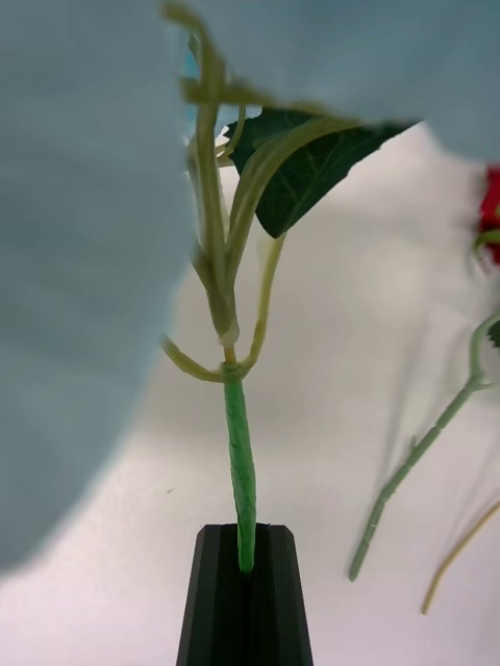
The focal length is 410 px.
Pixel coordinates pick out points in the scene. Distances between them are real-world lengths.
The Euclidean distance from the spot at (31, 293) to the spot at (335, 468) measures 8.3 inches.
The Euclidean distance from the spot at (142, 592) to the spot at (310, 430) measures 6.2 inches.
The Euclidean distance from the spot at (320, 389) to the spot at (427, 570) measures 6.6 inches.
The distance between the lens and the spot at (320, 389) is 9.9 inches.
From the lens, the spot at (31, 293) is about 8.5 inches away.
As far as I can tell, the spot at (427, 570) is 11.6 inches from the camera.
